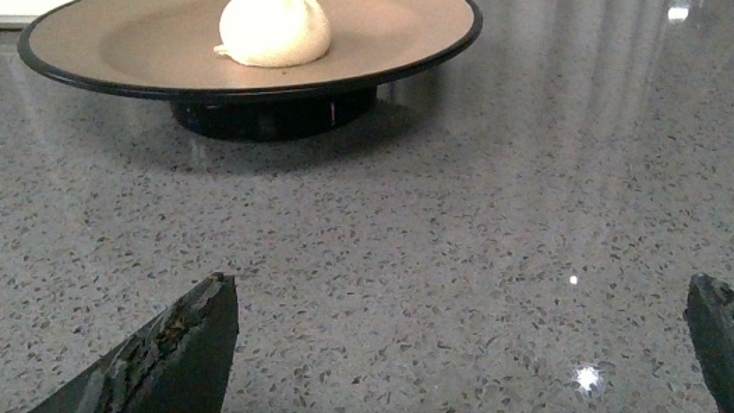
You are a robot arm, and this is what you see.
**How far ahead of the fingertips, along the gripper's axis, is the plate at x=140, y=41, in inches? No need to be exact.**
The forward offset of the plate at x=140, y=41 from the gripper's fingertips along the tool axis is 8 in.

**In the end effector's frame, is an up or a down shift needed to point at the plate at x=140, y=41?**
In the end effector's frame, pointing straight at the plate at x=140, y=41 requires the gripper to move down.

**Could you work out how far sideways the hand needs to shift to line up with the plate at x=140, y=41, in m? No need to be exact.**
With respect to the gripper tips, the lateral displacement of the plate at x=140, y=41 is 0.15 m left.

